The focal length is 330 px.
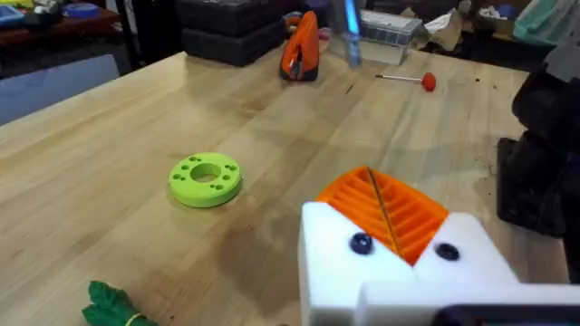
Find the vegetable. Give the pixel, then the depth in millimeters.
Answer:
[114,306], 266 millimeters

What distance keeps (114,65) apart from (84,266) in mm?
1427

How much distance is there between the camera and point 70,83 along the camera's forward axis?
4.555 ft

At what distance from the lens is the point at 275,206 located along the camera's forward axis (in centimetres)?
40.0

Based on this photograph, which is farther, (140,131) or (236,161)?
(140,131)

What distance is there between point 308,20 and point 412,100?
0.277 metres

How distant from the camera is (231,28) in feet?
2.281

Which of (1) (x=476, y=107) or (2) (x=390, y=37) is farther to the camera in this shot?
(2) (x=390, y=37)

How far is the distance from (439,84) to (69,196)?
2.330 ft

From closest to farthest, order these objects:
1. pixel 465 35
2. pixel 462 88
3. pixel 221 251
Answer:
pixel 221 251
pixel 462 88
pixel 465 35

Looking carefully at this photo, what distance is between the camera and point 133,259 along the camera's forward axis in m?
0.331

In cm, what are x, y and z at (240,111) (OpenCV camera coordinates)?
(-8.3, -9.6, 58.1)

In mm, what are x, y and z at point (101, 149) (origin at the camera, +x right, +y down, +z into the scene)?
(-266, -23, 473)

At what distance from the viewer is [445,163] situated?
0.487 meters

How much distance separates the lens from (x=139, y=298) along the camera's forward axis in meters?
0.299

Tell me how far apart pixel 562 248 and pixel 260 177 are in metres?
0.360

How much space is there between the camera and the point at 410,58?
33.15 inches

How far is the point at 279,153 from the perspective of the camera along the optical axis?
0.488 metres
